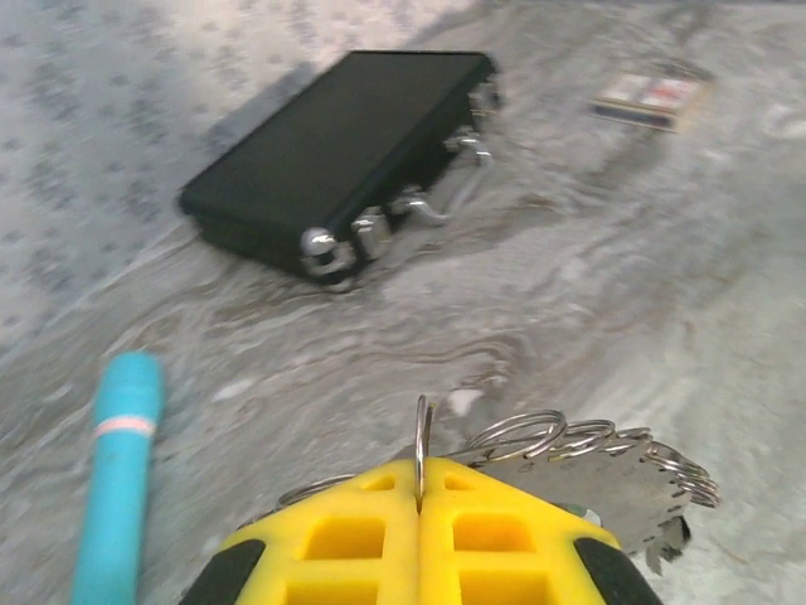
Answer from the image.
- In this picture, the black case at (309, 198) is left of the gripper or right?
= left
- Give me the fingertip distance to the metal handle at (416, 202). In centimeters, please.
= 35.4
- How far should I advance the hand so its fingertips are level with the black case? In centimeters, please.
= 33.0
